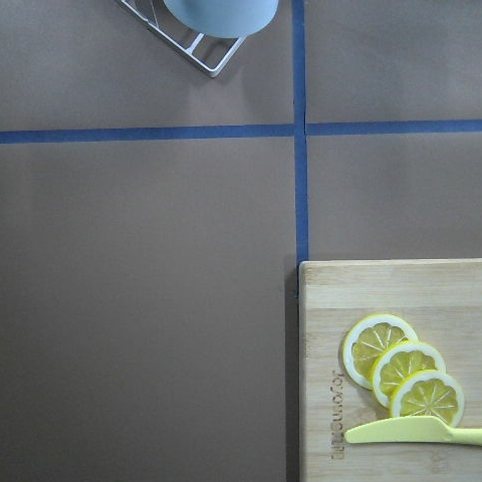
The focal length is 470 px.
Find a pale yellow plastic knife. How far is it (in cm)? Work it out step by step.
Location: (400, 429)
Endpoints: (436, 441), (437, 417)
Size in pixels = √((437 - 436)² + (441 - 417)²) = 24 px
Real size ≈ 1.9 cm
Distance = focal length · real size / size in pixels = 470 · 1.9 / 24 = 37.2 cm
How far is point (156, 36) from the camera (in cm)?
37.4
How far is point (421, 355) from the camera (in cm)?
35.6
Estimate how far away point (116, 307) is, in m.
0.377
